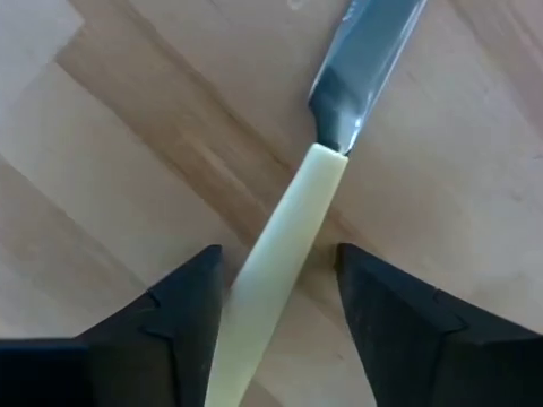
Q: Can you estimate how far the knife at x=292, y=230 is from the spot at pixel x=67, y=261? Use a full sentence.
A: As the crow flies, the spot at pixel x=67, y=261 to the knife at x=292, y=230 is 6.9 cm.
Q: From where this photo was taken, how far away is the knife at x=292, y=230? Use a full sentence.
A: Measured from the camera, the knife at x=292, y=230 is 10.0 cm away.
Q: Let me know whether the spot at pixel x=67, y=261 is farther from the camera than 7 cm. Yes or no?
A: Yes.
Q: How much distance separates the camera from the spot at pixel x=514, y=291? Use a full sentence.
A: Looking through the camera, the spot at pixel x=514, y=291 is about 11.3 cm away.
Q: Estimate the distance from the camera to the spot at pixel x=467, y=179. Use a full sentence.
A: From the lens, the spot at pixel x=467, y=179 is about 10.3 cm away.
Q: distance camera the spot at pixel x=463, y=180
Use a full sentence.
A: The camera's distance to the spot at pixel x=463, y=180 comes out to 10.3 cm.
Q: the depth at the spot at pixel x=281, y=374? Use a full sentence.
A: The estimated depth of the spot at pixel x=281, y=374 from the camera is 12.0 cm.
Q: I want to know how far the spot at pixel x=346, y=351 is from the camera. Use a full sentence.
A: Measured from the camera, the spot at pixel x=346, y=351 is 11.8 cm away.
